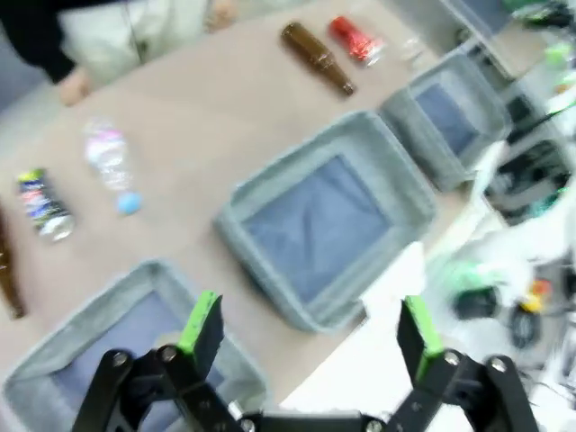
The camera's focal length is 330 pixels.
(1) the camera and pixel [62, 354] less than 80 centimetres apart? (yes/no)
Solution: Yes
(2) Judging by depth only, is pixel [417, 134] nearer to the viewer than pixel [460, 98]? (yes/no)
Solution: Yes
(3) Work out whether pixel [457, 224] or pixel [565, 175] is the more distant one.
Solution: pixel [565, 175]
